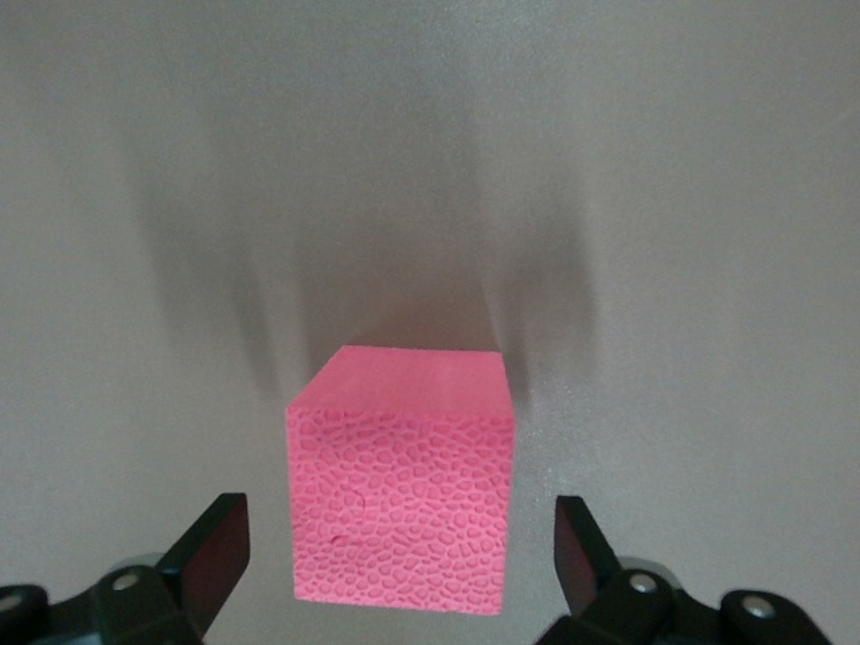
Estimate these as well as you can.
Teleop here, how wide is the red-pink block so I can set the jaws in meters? Close to 0.059 metres.
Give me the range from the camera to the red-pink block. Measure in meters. It's 0.135 metres away.
